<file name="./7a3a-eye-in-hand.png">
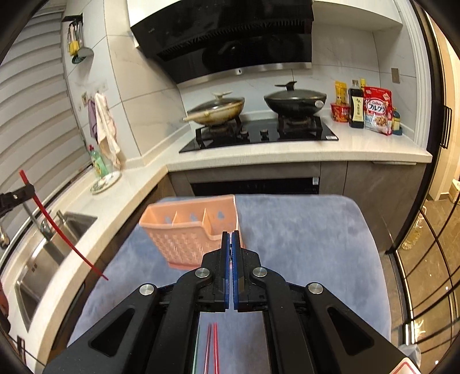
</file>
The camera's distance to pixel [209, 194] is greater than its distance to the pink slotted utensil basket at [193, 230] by 567 mm.
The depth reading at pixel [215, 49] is 776 mm.
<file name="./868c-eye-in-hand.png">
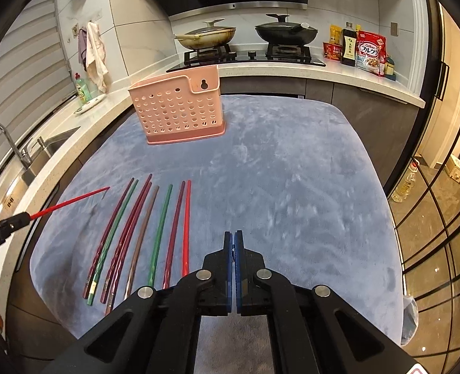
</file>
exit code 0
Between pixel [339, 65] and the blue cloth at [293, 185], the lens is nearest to the blue cloth at [293, 185].
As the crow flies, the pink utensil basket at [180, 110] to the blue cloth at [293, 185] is 257 mm.
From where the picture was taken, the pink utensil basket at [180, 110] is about 342 mm away.
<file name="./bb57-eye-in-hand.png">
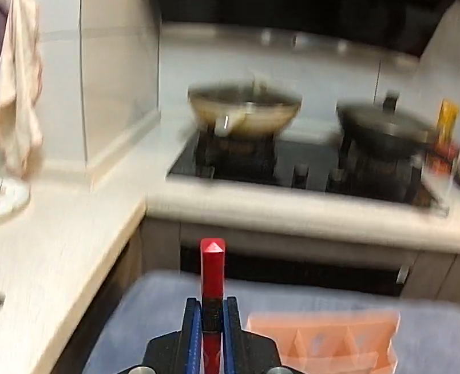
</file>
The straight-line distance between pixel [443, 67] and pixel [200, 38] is 911 mm.
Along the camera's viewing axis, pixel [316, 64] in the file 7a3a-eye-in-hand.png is 811 mm out.
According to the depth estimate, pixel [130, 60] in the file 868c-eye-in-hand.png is 691 mm from the camera.
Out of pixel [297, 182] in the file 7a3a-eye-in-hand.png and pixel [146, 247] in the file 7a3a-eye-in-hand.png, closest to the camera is pixel [146, 247] in the file 7a3a-eye-in-hand.png.
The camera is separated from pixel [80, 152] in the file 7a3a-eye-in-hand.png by 812 mm.
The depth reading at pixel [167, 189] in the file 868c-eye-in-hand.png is 303 mm.
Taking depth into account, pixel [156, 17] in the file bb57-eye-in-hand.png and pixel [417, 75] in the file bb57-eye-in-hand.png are 957 mm apart.
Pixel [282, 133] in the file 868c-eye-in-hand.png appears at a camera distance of 375 mm.
